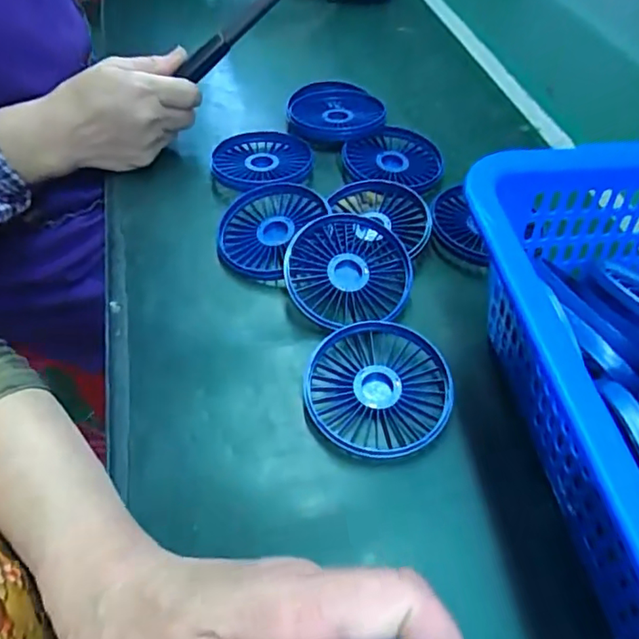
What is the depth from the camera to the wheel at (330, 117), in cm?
50.7
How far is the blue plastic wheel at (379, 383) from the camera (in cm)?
32.5
